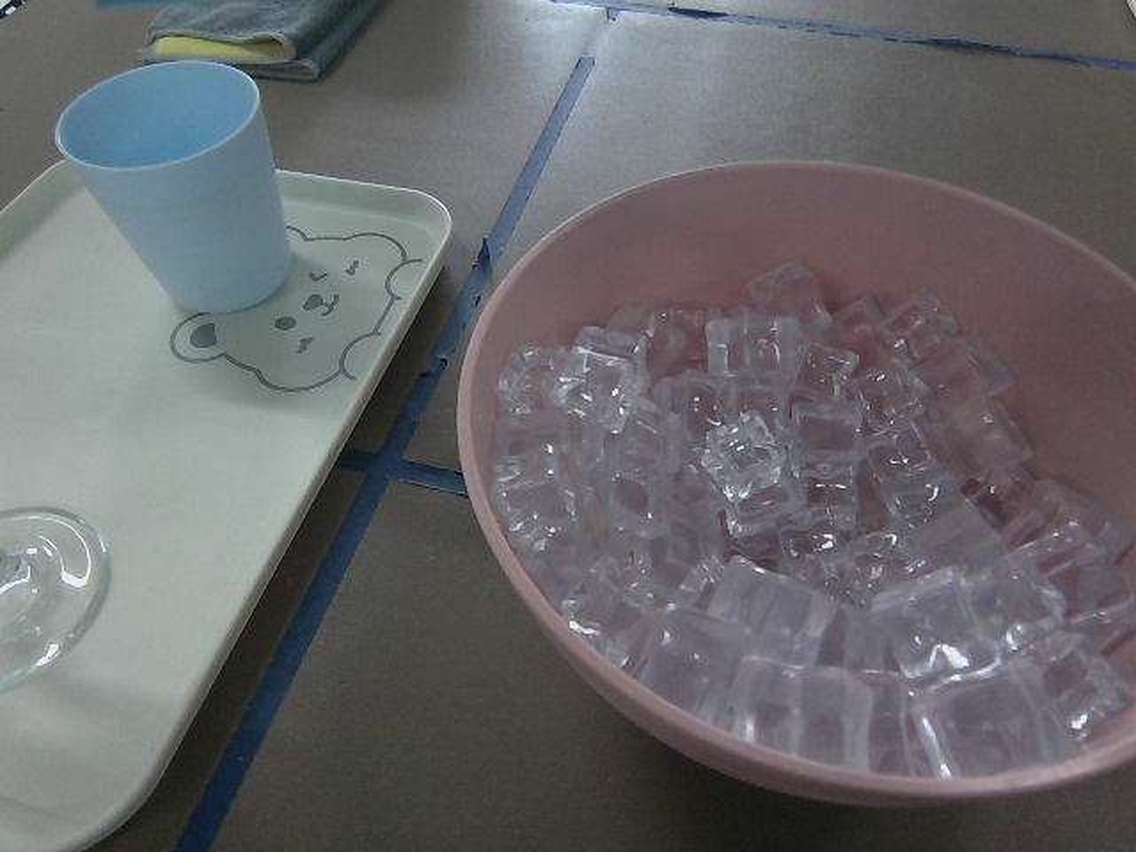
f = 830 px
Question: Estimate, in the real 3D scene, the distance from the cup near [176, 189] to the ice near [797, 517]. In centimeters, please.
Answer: About 25.6cm, straight-line.

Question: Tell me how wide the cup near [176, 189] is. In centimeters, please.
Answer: Approximately 7.2cm.

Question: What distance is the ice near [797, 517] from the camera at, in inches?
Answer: Close to 9.9in.

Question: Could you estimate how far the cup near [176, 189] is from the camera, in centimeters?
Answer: About 31.3cm.

